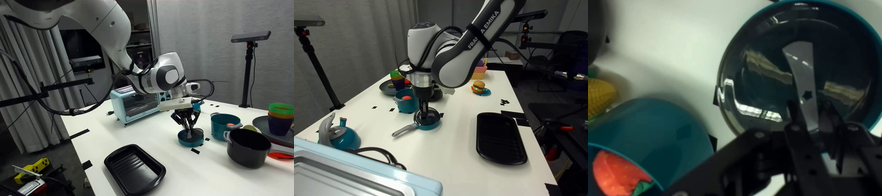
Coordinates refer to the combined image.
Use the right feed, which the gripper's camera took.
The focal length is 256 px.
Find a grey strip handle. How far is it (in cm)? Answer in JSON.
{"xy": [803, 70], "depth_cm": 16.3}
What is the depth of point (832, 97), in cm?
17.2
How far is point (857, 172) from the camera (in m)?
0.100
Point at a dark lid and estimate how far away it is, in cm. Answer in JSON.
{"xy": [768, 94], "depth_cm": 17.7}
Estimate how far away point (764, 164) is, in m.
0.121
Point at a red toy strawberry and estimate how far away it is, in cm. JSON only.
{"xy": [619, 175], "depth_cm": 21.4}
